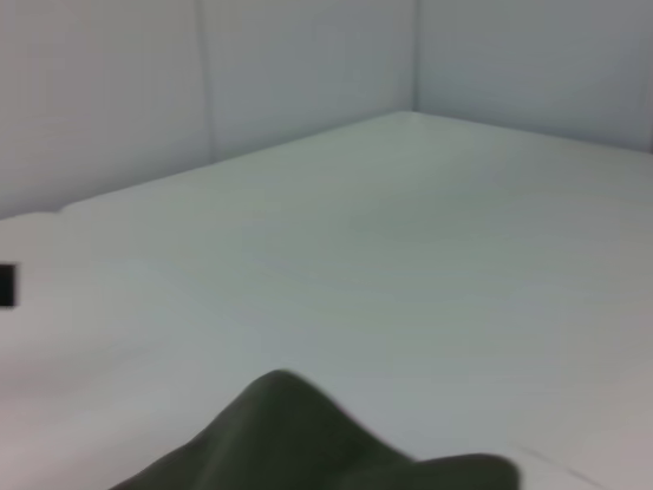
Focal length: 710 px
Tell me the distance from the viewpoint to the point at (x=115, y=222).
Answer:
Approximately 73.4 cm.
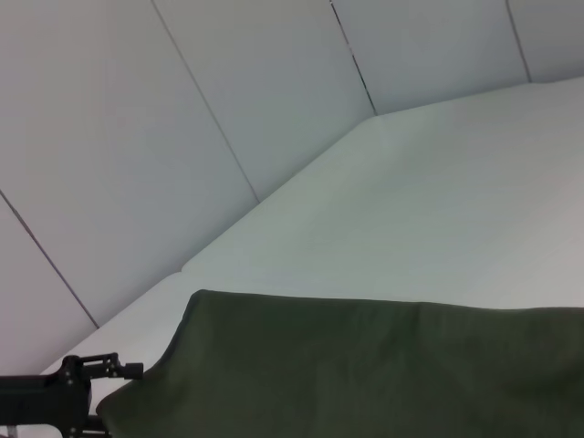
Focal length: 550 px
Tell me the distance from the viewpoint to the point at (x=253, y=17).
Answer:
Approximately 108.3 cm.
